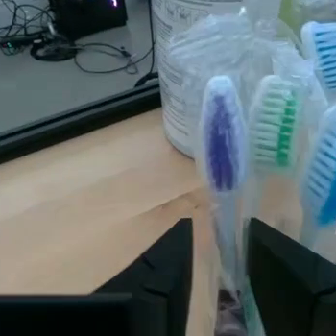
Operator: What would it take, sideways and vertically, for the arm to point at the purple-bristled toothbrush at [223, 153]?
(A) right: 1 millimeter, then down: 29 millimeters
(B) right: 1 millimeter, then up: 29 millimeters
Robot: B
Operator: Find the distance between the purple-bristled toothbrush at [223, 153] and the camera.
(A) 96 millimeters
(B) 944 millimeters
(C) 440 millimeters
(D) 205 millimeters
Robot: A
